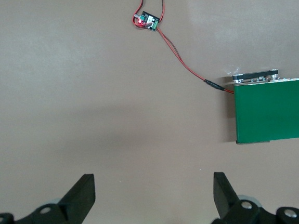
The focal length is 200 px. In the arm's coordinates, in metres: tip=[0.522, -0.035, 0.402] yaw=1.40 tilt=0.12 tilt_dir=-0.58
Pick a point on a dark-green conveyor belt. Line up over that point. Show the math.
Dark-green conveyor belt: pixel (284, 110)
Spot straight below the gripper: (171, 94)
Error right in the picture ≈ 0.280 m
Error up in the picture ≈ -0.031 m
Picture right, in the arm's axes = (cos(yaw), sin(yaw)) = (cos(1.40), sin(1.40)) = (0.170, 0.985)
Picture up, in the arm's axes = (-sin(yaw), cos(yaw)) = (-0.985, 0.170)
Move = error right · picture right + error up · picture up = 0.280 · (0.170, 0.985) + (-0.031) · (-0.985, 0.170) = (0.078, 0.271) m
New position = tip + move = (0.522, -0.035) + (0.078, 0.271) = (0.600, 0.236) m
Length of the move = √(0.078² + 0.271²) = 0.282 m
Lined up to begin with (within 0.02 m)? 0.282 ≥ 0.02, so no
